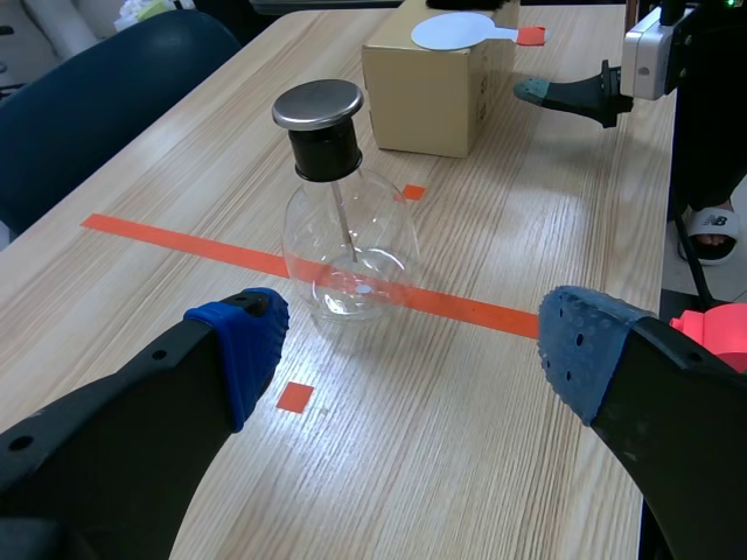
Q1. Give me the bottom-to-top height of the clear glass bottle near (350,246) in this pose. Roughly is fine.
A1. I'd say 0.15 m.

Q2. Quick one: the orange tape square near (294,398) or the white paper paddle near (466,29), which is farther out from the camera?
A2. The white paper paddle is farther.

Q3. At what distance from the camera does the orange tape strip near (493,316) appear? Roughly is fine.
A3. I'd estimate 0.32 m.

